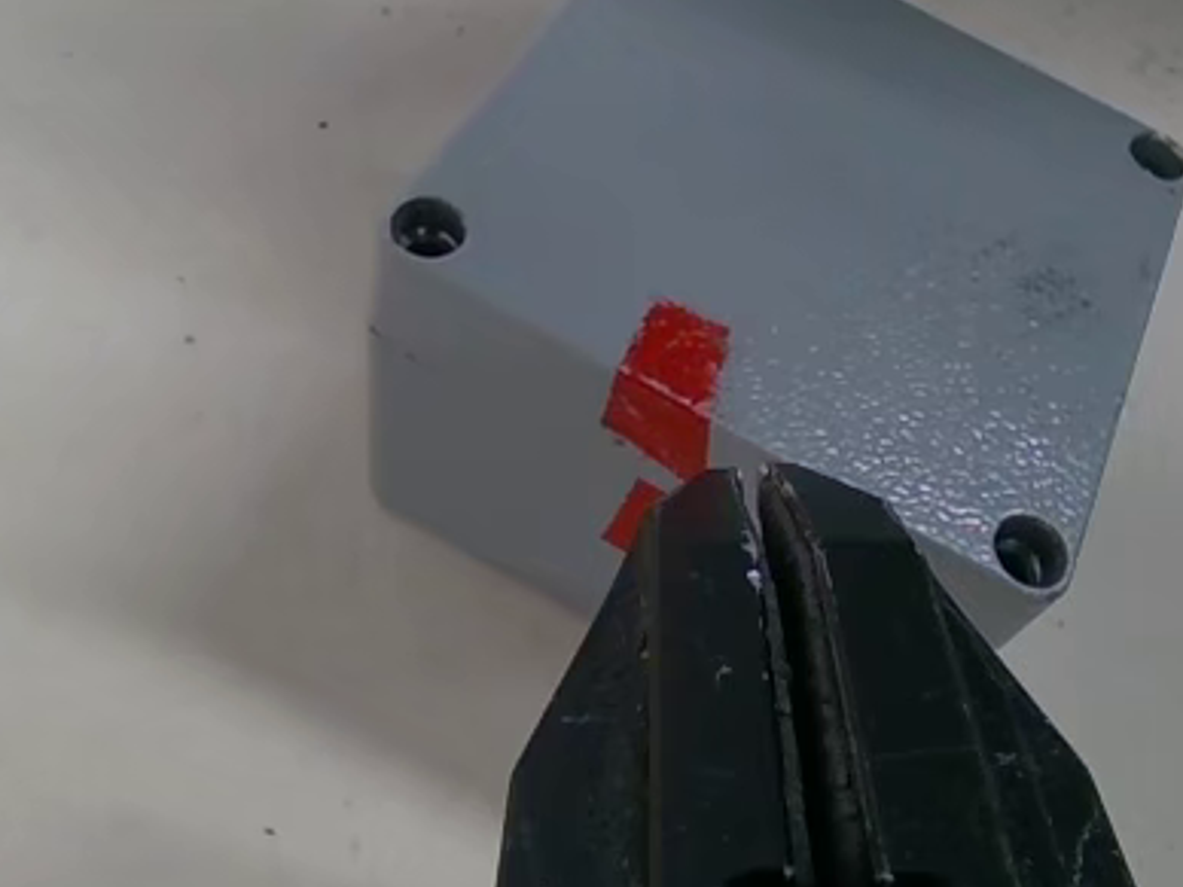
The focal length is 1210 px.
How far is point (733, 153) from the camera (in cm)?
12.9
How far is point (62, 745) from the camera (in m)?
0.13
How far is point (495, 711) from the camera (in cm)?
14.6
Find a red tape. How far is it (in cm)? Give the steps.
Pixel: (663, 373)
Edge pixels: (649, 454), (700, 314)
Size in pixels = √((700 - 649)² + (454 - 314)²) = 149 px
Physical size ≈ 1.5 cm
Depth = focal length · physical size / size in pixels = 1210 · 1.5 / 149 = 12.2 cm
